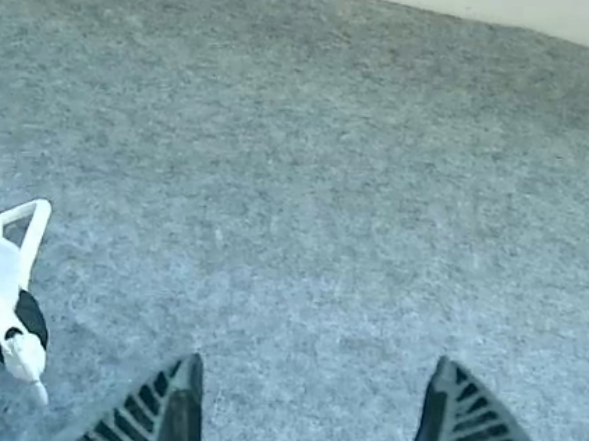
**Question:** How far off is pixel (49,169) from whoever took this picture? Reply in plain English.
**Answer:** It's 303 millimeters away.

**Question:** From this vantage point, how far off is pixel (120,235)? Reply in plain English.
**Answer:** Its depth is about 285 millimeters.

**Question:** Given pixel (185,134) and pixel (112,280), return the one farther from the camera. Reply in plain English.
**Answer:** My answer is pixel (185,134).

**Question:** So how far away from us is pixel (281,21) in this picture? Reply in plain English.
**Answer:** About 435 millimeters.

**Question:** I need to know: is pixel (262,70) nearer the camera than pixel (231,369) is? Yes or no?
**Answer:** No.

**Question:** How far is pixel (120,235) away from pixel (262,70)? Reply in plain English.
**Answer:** Just about 159 millimeters.

